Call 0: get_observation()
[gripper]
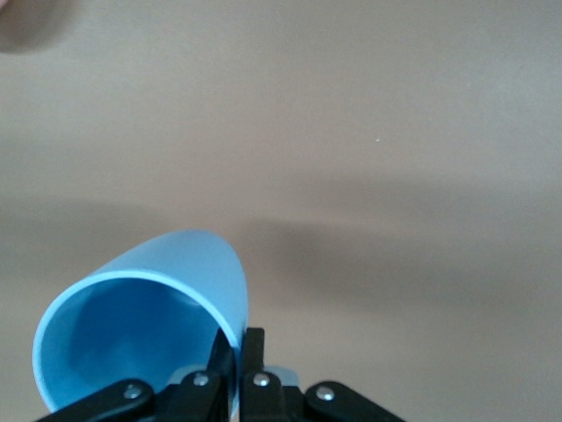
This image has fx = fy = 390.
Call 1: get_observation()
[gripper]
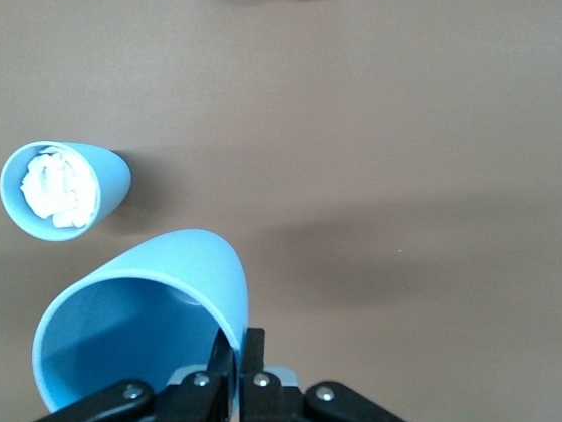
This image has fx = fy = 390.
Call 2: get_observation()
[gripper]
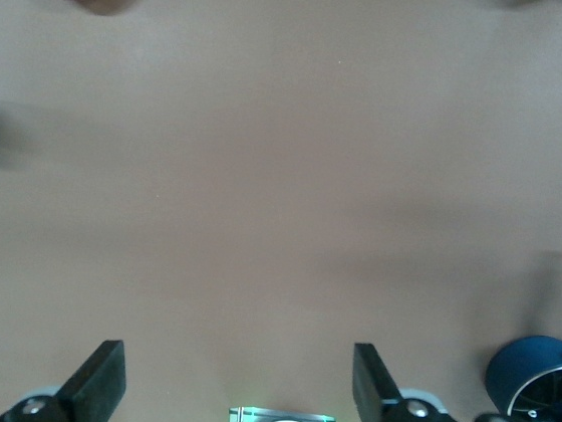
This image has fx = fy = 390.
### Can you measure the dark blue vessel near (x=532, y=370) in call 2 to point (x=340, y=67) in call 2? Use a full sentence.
As the crow flies, the dark blue vessel near (x=532, y=370) in call 2 to point (x=340, y=67) in call 2 is 53.6 cm.

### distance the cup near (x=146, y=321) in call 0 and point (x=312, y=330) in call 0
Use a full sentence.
The 3D distance between the cup near (x=146, y=321) in call 0 and point (x=312, y=330) in call 0 comes to 22.9 cm.

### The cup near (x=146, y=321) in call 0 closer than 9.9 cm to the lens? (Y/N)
N

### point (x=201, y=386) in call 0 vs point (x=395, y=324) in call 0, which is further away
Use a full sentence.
Depth comparison of point (x=201, y=386) in call 0 and point (x=395, y=324) in call 0: the farther is point (x=395, y=324) in call 0.

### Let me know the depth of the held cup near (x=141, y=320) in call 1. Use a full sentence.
The distance between the lens and the held cup near (x=141, y=320) in call 1 is 20.8 cm.

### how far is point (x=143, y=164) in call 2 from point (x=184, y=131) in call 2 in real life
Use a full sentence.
From point (x=184, y=131) in call 2 to point (x=143, y=164) in call 2 it is 8.5 cm.

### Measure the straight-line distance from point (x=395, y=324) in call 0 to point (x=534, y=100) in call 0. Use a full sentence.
As the crow flies, point (x=395, y=324) in call 0 to point (x=534, y=100) in call 0 is 24.3 cm.

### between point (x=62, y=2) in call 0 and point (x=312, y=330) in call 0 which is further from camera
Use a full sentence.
Of point (x=62, y=2) in call 0 and point (x=312, y=330) in call 0, the one sitting further away is point (x=312, y=330) in call 0.

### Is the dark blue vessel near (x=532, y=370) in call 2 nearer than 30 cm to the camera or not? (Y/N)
N

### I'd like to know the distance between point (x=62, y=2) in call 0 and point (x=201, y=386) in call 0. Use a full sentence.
The vector from point (x=62, y=2) in call 0 to point (x=201, y=386) in call 0 has a length of 34.4 cm.

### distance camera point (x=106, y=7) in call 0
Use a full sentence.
From where the picture was taken, point (x=106, y=7) in call 0 is about 31.9 cm away.

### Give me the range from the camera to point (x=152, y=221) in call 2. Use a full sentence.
The distance from the camera to point (x=152, y=221) in call 2 comes out to 61.8 cm.

